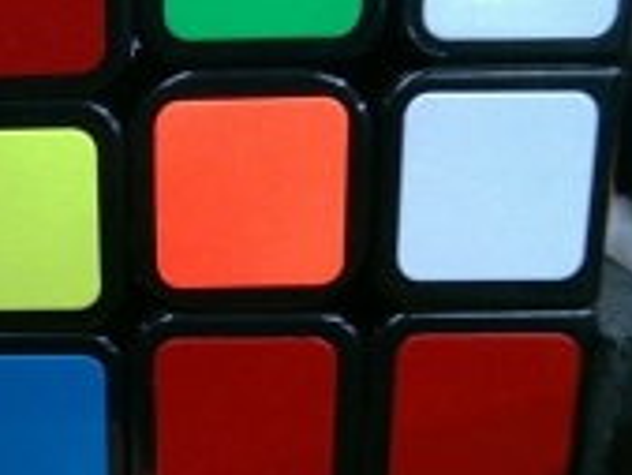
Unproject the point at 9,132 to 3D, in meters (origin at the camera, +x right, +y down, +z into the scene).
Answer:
(-0.027, -0.009, 0.068)

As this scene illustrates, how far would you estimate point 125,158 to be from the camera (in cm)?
7.1

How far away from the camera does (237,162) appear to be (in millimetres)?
72

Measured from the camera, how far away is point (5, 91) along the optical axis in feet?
0.219

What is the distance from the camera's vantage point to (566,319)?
8.0cm

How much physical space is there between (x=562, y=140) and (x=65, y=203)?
44mm

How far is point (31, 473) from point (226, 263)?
0.029 metres

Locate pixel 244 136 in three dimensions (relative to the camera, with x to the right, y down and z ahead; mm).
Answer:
(-6, -9, 71)

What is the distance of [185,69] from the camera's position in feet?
0.230

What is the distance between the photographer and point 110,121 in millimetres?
69

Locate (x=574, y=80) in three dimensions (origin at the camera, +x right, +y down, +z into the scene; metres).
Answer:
(0.021, -0.013, 0.075)

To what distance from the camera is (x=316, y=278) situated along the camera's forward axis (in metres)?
0.076

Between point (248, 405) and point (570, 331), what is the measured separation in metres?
0.030

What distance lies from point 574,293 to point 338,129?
2.6 centimetres

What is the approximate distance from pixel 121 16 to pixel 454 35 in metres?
0.028

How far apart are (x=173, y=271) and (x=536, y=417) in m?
0.036

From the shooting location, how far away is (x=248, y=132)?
0.071 meters

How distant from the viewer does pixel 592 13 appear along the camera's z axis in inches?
2.95
